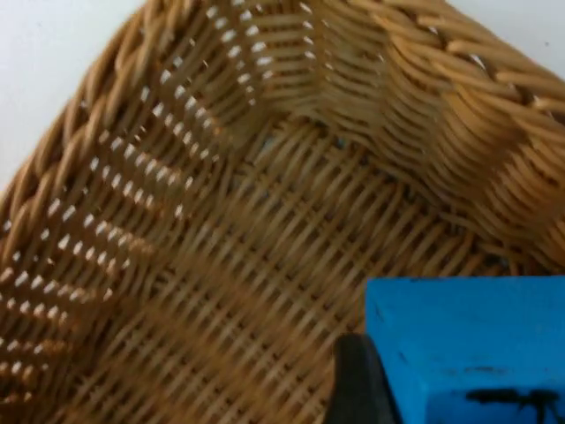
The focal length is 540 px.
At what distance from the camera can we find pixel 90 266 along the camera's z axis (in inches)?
7.15

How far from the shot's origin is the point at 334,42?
0.165 metres

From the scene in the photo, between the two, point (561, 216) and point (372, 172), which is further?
point (372, 172)

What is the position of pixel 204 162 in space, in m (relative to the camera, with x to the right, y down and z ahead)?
(-0.028, -0.023, 0.192)

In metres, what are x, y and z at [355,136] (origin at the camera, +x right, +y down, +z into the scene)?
(0.026, -0.032, 0.190)

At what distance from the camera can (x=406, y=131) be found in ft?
0.574

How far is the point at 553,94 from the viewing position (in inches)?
5.24

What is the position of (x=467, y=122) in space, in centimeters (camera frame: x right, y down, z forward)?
(5.2, -2.9, 15.0)

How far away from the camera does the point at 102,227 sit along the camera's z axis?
0.176 m

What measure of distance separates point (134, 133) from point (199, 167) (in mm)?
34

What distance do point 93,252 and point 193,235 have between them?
3.7 centimetres

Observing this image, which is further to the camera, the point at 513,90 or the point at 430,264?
the point at 430,264

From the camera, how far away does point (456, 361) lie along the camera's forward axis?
0.082 meters

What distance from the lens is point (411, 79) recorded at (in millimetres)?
155

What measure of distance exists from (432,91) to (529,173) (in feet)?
0.115

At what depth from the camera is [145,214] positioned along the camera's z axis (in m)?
0.185

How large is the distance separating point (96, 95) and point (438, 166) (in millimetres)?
106

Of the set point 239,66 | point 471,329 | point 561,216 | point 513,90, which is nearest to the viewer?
point 471,329

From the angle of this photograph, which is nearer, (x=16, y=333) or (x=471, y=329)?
(x=471, y=329)

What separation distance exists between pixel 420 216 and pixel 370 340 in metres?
0.085

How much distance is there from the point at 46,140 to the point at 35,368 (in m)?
0.086

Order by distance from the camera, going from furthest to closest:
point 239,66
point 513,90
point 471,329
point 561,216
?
point 239,66 → point 561,216 → point 513,90 → point 471,329

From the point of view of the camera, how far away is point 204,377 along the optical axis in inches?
7.69
